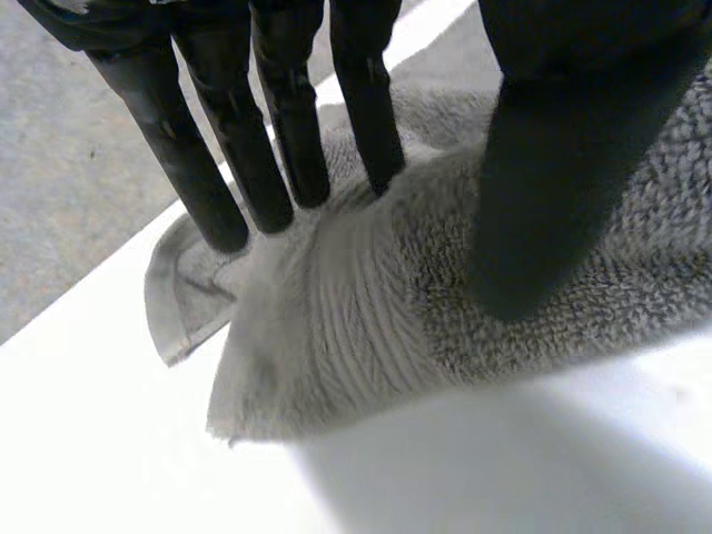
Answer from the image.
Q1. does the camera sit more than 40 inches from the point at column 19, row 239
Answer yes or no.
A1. No

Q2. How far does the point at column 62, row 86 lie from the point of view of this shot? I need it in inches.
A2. 18.7 inches

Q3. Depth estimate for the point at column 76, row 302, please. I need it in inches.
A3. 18.7 inches

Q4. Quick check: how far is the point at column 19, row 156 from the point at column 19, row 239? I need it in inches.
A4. 3.6 inches

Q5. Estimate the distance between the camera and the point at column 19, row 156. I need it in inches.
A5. 18.6 inches

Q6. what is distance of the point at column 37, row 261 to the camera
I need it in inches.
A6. 19.8 inches

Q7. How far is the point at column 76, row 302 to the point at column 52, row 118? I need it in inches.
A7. 8.1 inches

